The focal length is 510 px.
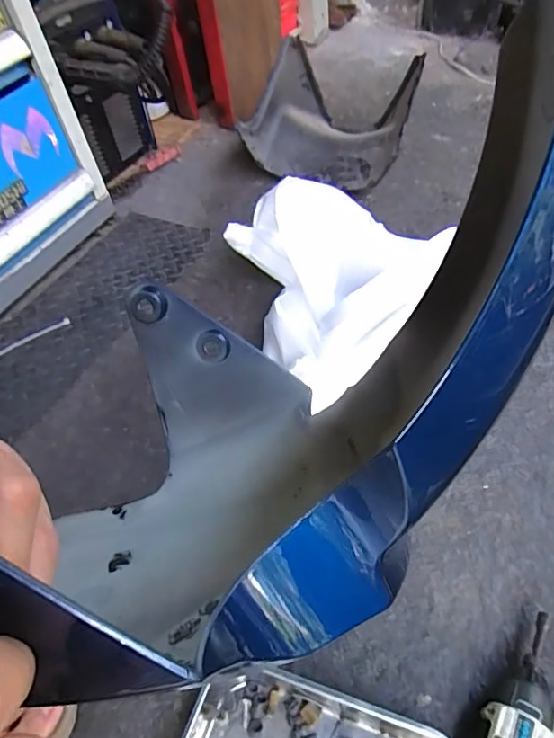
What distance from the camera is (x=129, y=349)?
0.76 metres

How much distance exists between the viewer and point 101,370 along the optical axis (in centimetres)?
74.8

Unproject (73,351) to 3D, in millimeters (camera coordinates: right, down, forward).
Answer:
(-296, -23, 769)

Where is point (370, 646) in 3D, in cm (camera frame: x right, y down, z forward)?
(9.5, 28.2, 49.4)

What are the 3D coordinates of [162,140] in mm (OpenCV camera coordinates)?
(-259, -518, 1218)

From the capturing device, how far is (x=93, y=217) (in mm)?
919

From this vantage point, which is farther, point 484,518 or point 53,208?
point 53,208

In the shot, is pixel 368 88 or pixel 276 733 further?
pixel 368 88

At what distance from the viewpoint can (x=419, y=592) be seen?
0.53m

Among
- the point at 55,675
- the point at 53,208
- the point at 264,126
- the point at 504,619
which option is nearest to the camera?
the point at 55,675

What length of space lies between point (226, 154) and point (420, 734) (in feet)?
3.50

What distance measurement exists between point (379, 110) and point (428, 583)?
1.10 m

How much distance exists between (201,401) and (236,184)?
0.80 metres

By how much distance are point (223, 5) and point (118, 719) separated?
4.026 feet

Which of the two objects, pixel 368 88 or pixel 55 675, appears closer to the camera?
pixel 55 675

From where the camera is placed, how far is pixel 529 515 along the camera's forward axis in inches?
22.06

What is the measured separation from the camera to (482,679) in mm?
460

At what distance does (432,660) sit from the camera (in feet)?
1.56

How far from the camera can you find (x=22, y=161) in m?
0.78

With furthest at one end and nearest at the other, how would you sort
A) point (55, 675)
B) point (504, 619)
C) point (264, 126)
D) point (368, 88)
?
1. point (368, 88)
2. point (264, 126)
3. point (504, 619)
4. point (55, 675)

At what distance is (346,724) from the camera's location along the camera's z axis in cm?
43.3

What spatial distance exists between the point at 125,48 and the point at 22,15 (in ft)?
0.72
